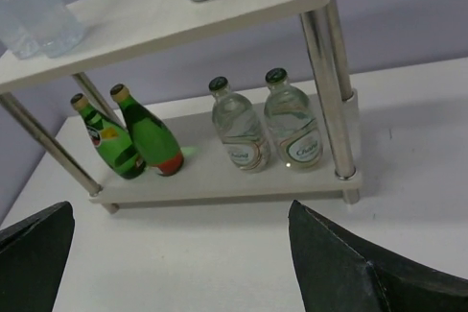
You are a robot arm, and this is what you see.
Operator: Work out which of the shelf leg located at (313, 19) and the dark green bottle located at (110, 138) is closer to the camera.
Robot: It's the shelf leg.
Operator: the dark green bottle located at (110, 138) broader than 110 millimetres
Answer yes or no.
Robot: no
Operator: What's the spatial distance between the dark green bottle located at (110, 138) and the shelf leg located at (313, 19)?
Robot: Estimated: 15.7 inches.
